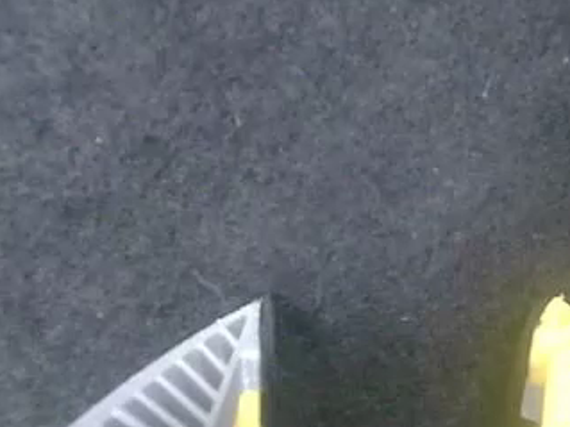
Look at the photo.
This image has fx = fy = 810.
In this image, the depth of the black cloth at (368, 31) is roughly 12cm.
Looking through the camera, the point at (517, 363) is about 13cm away.
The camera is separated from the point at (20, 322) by 13cm.
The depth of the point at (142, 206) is 12cm.
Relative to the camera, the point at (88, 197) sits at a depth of 12cm.
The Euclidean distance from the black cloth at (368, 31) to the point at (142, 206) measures 4cm.
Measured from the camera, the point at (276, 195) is 12cm away.
